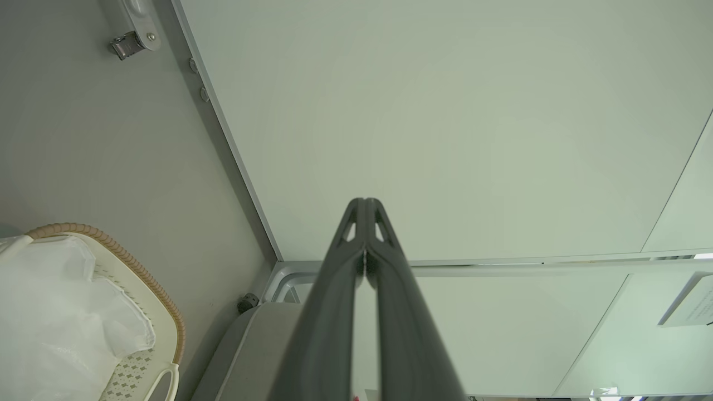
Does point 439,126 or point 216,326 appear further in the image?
point 216,326

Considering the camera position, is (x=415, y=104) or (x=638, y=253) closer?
(x=415, y=104)

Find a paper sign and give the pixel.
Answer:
(690, 303)

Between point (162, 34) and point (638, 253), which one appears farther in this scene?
point (638, 253)

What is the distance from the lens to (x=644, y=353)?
102.5 cm

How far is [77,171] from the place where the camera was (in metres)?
0.414

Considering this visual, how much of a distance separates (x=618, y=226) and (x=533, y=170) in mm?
331

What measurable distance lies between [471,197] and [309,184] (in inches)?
17.31

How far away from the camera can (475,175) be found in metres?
0.686

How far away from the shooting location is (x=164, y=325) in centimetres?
41.3

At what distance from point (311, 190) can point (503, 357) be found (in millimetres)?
1101

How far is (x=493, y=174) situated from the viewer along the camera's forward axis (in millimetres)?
677

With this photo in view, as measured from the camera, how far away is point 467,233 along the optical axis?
0.799 metres

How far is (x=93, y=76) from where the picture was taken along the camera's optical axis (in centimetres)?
44.3

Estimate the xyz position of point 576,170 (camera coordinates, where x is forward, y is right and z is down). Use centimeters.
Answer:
(63.6, 52.5, -5.0)

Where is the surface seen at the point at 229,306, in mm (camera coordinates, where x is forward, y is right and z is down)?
(770, -367, 332)

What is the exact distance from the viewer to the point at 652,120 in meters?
0.549

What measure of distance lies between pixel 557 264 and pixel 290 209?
2.737 feet
